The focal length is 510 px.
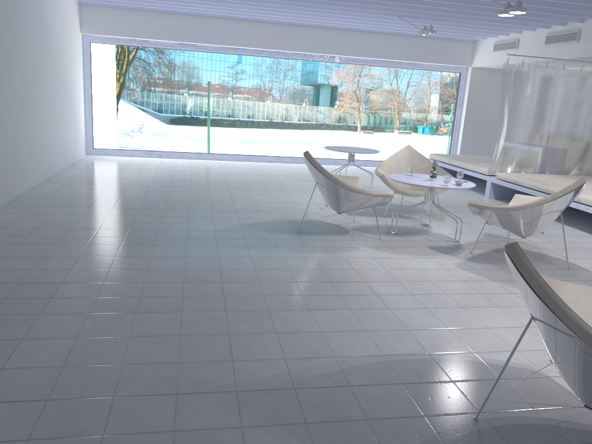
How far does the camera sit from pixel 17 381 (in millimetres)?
2143

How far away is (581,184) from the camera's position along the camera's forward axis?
4035 mm

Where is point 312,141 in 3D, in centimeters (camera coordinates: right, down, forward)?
(36, -177, 1134)

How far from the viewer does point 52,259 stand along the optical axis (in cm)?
364

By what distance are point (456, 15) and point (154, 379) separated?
6.88 metres

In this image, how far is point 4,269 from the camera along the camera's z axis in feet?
11.1

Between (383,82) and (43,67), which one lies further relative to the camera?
(383,82)

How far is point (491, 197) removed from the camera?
7.30 meters

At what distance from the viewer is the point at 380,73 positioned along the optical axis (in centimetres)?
1125

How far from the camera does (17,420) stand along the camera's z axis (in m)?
1.90

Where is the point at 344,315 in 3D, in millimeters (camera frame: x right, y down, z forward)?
(287, 553, 3016)

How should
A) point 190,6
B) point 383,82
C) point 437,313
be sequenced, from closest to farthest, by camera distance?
point 437,313 → point 190,6 → point 383,82

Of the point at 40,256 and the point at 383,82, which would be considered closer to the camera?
the point at 40,256

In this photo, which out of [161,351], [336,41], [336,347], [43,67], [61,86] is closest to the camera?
[161,351]

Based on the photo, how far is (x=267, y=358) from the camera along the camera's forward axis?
2.47 metres

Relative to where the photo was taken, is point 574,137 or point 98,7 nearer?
point 574,137

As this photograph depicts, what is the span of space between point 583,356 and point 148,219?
4009mm

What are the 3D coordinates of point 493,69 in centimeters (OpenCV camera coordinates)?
(379, -292, 984)

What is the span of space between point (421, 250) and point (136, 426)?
3.11m

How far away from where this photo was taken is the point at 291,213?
5.55 m

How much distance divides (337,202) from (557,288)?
2.50m

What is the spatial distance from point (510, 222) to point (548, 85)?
387 cm

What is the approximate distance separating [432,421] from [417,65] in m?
8.67
